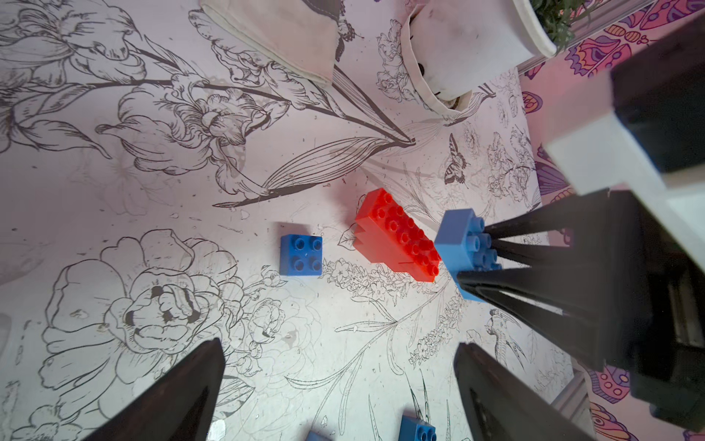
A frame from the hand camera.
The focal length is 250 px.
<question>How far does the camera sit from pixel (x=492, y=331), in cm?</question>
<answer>~38.8 centimetres</answer>
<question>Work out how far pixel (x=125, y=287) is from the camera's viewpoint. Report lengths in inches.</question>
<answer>~6.1 inches</answer>
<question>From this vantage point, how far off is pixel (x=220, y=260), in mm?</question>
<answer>~188 millimetres</answer>
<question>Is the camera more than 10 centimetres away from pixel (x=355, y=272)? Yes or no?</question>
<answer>Yes</answer>
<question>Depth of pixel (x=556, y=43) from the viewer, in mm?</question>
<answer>~292 millimetres</answer>
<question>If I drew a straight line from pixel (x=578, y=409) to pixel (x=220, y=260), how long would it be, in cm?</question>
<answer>~76.9 centimetres</answer>
